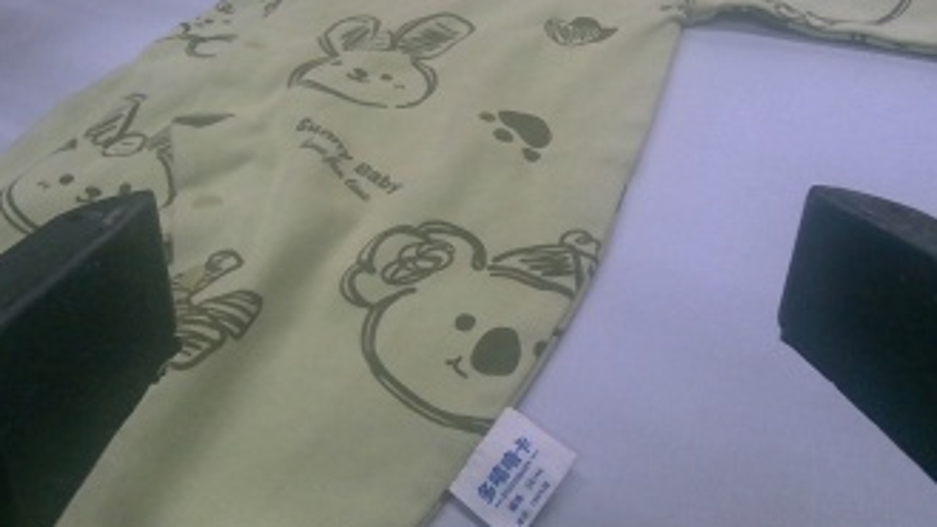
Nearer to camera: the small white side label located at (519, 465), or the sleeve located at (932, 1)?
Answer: the small white side label
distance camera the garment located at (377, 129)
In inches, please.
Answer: Somewhere near 9.8 inches.
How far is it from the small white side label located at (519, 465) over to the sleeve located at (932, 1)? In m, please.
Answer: 0.280 metres or so.
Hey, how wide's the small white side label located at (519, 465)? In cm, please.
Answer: Maybe 1.9 centimetres.
